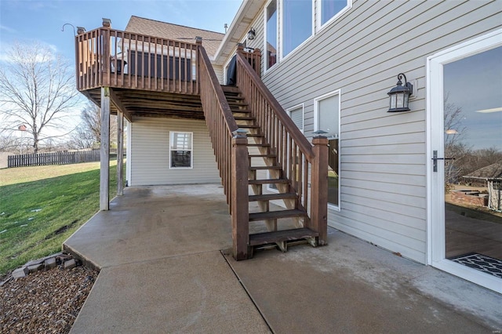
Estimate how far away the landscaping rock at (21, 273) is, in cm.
263.9
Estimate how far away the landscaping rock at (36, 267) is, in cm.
272.1
